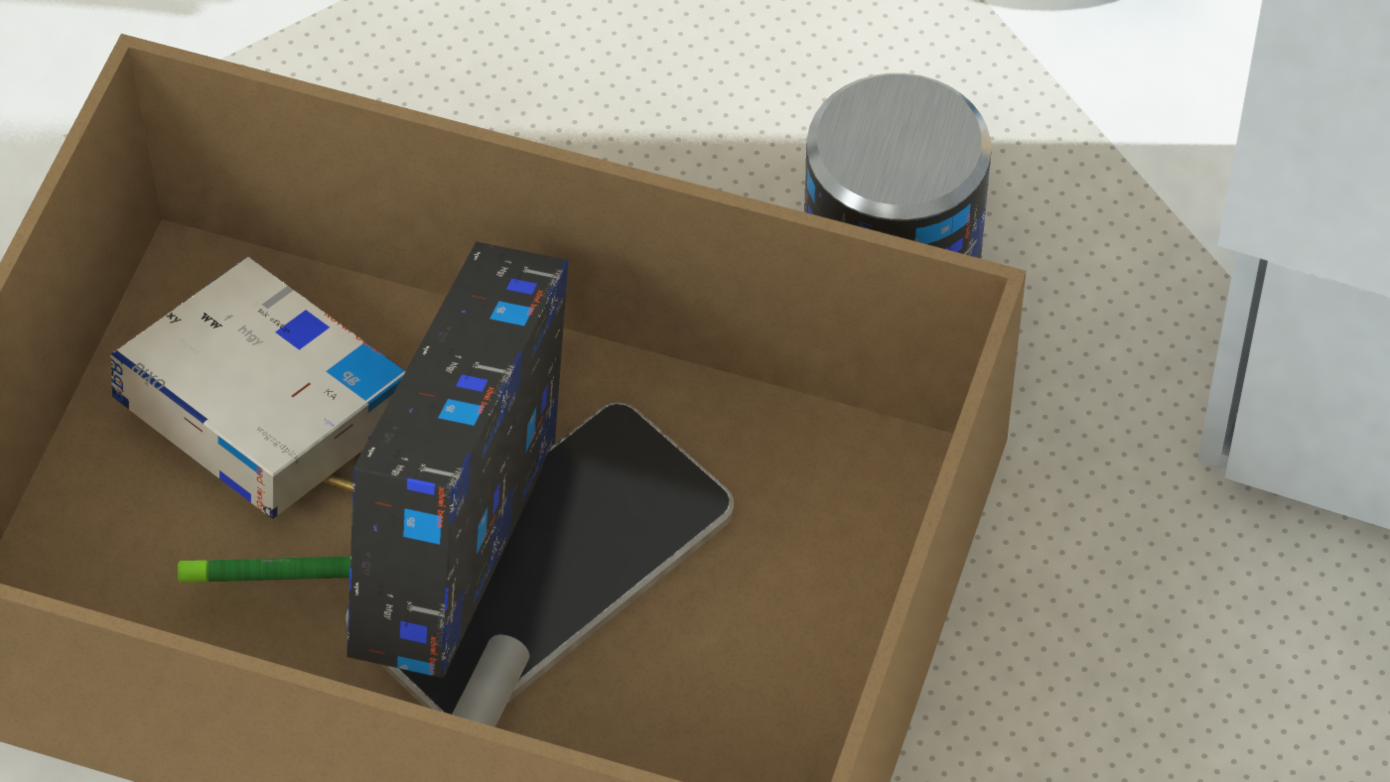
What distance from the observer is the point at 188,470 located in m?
1.626

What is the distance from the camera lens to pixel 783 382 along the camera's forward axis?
64.78 inches

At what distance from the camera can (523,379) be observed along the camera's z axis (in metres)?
1.540

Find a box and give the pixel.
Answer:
[256,385]

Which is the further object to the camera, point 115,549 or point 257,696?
point 115,549

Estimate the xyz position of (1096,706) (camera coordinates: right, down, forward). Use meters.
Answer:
(0.159, 0.125, 1.567)

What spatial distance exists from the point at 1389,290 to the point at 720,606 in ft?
1.346

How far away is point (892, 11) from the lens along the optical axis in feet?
5.789

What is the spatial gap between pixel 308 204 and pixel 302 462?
0.125 meters

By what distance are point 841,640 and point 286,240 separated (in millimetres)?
300

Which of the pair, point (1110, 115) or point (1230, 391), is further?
point (1110, 115)

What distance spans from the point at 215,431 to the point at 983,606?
0.316m

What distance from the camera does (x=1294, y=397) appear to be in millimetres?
1551

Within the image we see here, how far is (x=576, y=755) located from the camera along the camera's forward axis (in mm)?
1419

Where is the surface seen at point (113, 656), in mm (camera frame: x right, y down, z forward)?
(-215, 98, 1465)

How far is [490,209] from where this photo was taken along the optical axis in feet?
5.288

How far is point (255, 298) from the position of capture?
163.7cm

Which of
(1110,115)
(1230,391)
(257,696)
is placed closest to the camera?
(257,696)
